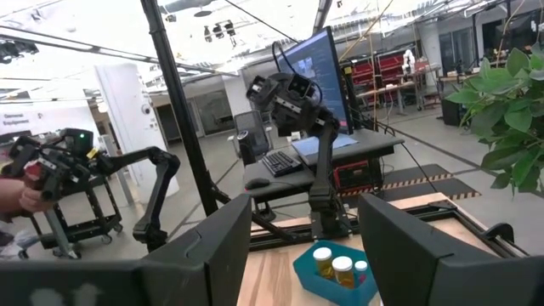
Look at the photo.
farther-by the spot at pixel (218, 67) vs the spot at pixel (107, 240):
1.53 metres
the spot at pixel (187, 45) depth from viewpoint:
4.90 metres
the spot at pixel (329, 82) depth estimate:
1.18 metres
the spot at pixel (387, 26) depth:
5.16 metres
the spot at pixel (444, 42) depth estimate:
5.19 metres
